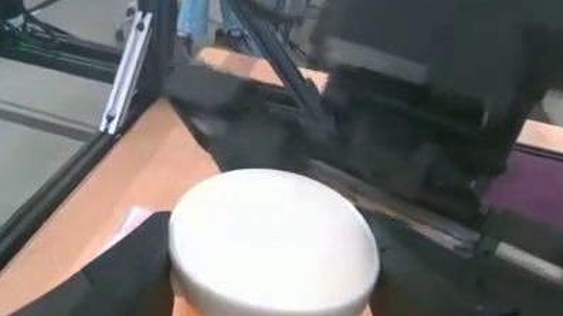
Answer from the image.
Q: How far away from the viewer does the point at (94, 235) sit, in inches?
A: Somewhere near 15 in.
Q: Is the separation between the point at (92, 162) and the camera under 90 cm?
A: yes
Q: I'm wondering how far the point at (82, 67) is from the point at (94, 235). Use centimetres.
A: Approximately 29 cm.
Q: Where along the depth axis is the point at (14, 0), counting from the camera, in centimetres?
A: Roughly 58 cm.
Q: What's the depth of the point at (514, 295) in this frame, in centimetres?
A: It's about 7 cm away.
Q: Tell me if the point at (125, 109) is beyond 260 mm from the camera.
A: yes
